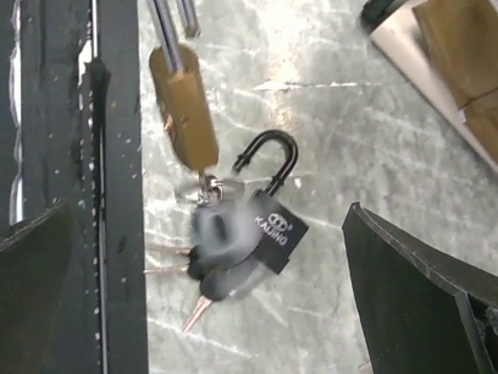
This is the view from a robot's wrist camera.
1. How far from the camera would you say the padlock at pixel <180, 106> is in cm? Just the number.
11.4
2. teleop check: sideways distance from claw to the padlock at pixel <180, 106> in cm? Just the number. Use signs: + is right.
-0.5
